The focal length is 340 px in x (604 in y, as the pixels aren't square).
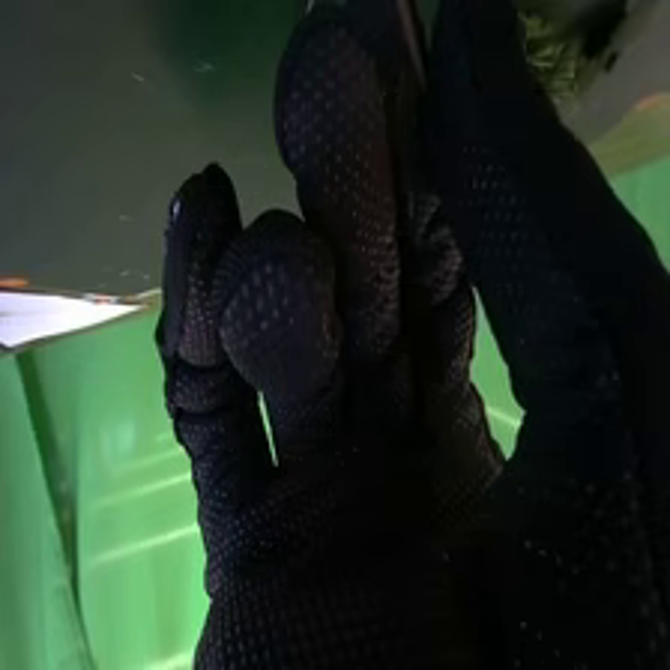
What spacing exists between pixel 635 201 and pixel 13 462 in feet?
5.168

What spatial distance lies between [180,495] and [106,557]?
0.691 feet

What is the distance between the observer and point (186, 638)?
86.8 cm

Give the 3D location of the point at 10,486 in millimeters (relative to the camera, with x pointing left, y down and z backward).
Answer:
(812, 215, -832)

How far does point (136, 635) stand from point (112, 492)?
0.716 ft

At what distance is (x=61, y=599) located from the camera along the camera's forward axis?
2.766 feet

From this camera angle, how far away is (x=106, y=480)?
0.852m

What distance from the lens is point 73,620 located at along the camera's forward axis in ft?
2.773

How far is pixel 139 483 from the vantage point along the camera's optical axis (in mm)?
857

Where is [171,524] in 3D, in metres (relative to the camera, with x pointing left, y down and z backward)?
(0.426, 0.278, -0.860)

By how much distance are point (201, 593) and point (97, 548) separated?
10.62 inches

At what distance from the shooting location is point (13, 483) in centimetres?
83.3

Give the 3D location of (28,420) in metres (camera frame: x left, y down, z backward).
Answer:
(0.770, 0.123, -0.833)

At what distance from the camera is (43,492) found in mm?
840

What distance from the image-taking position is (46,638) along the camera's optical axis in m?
0.846

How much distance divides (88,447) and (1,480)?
7.97 inches

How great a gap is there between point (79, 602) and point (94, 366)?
1.106ft

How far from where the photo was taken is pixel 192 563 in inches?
33.98
